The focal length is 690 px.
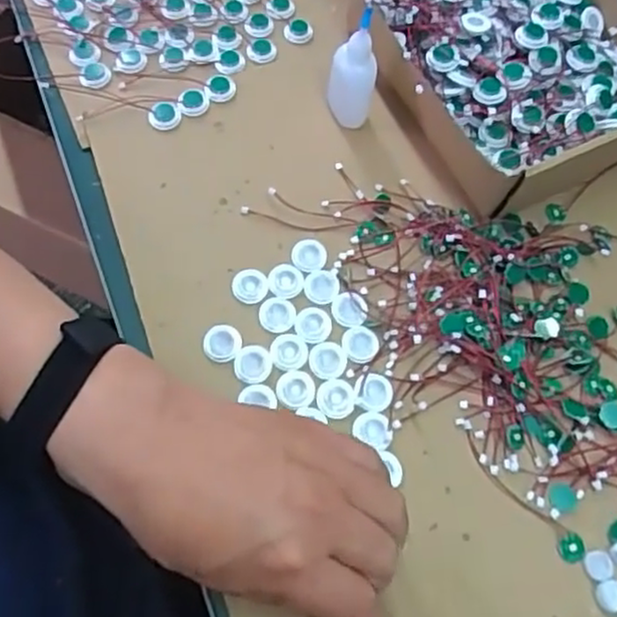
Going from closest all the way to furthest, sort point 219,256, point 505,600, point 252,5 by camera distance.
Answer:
point 505,600 → point 219,256 → point 252,5

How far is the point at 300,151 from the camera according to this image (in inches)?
19.15

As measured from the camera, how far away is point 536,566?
0.41 metres

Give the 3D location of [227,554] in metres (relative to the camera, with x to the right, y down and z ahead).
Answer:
(-0.036, 0.104, 0.330)

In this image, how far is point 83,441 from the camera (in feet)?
1.12

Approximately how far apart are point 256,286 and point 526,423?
185mm

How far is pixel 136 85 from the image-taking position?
19.49 inches

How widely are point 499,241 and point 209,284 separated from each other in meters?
0.20

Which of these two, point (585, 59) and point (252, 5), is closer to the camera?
point (585, 59)

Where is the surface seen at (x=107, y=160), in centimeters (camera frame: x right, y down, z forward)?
(-14.2, -10.5, 47.6)

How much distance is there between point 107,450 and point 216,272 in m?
0.15

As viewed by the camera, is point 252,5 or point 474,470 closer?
point 474,470

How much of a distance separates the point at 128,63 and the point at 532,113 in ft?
0.99

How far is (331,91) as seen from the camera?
0.47 meters

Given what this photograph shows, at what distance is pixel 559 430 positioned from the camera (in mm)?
433

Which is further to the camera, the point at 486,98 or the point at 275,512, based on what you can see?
the point at 486,98

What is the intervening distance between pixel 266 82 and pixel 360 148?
0.09 metres

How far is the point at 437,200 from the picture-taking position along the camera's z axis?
0.47m

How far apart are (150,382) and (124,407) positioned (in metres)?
0.02

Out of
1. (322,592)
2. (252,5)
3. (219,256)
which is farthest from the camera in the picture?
(252,5)

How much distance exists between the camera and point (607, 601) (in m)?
0.41

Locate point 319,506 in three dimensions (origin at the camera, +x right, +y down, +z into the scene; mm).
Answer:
(5, 87, 339)

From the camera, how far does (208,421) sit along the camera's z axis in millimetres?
361
